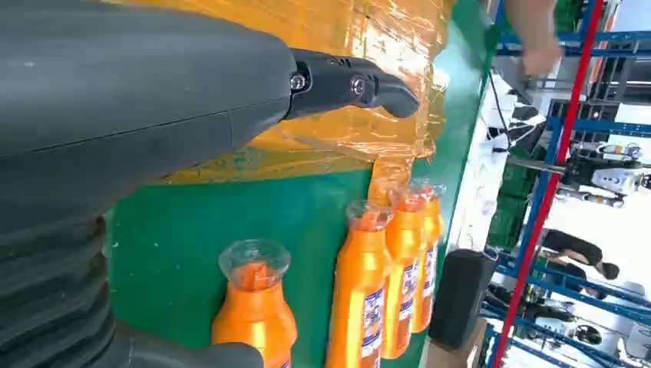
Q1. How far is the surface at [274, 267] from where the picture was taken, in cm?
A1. Depth: 30.8 cm.

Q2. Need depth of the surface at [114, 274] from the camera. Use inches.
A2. I'd say 9.2 in.

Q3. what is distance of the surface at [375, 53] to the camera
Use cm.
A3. About 41.1 cm from the camera.

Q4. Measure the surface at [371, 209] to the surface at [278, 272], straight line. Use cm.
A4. Just about 17.3 cm.

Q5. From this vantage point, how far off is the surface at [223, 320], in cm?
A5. Roughly 30.5 cm from the viewpoint.

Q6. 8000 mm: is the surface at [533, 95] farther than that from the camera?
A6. nope

